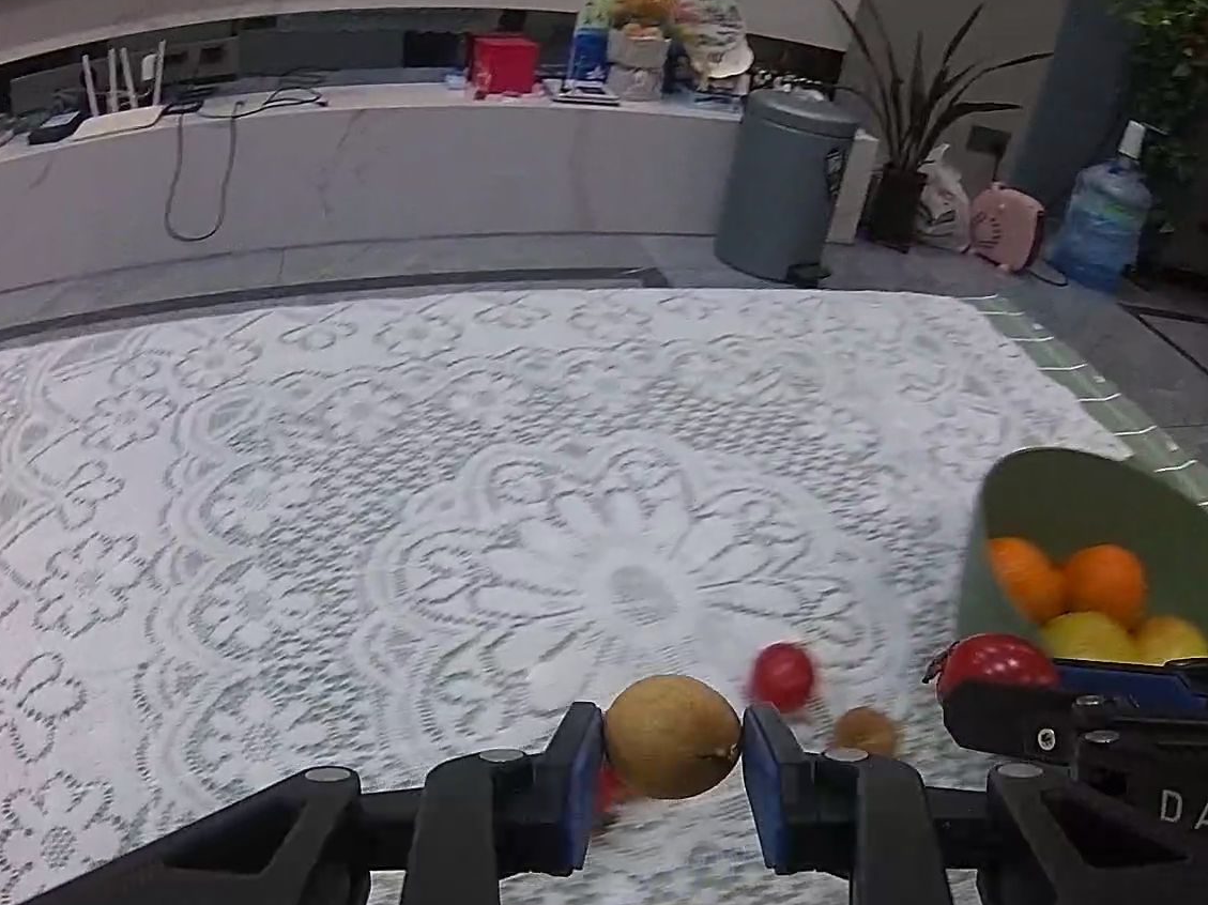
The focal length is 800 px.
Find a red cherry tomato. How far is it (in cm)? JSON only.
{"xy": [983, 657], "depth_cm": 20.1}
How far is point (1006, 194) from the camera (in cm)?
207.0
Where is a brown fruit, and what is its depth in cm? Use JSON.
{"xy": [674, 734], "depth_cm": 14.3}
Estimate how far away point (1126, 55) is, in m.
2.051
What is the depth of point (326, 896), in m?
0.074
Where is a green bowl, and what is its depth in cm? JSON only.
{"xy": [1060, 497], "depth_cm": 39.0}
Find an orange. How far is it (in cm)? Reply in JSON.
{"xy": [1102, 579], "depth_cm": 33.5}
